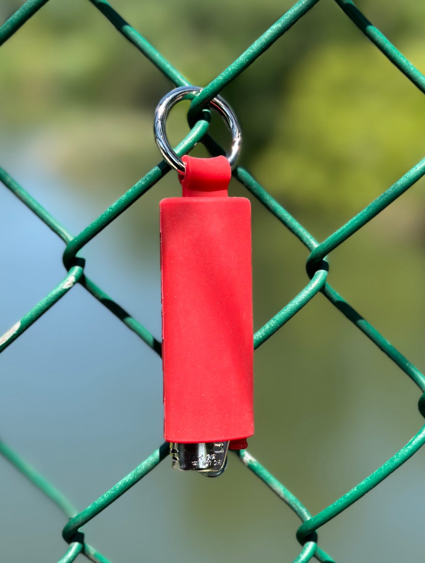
length of the metal lighter base - 1.7 centimeters
est. length of the lighter holder keychain - 11.3 centimeters
the silver ring @ 214,104 range from camera - 28.8 centimeters
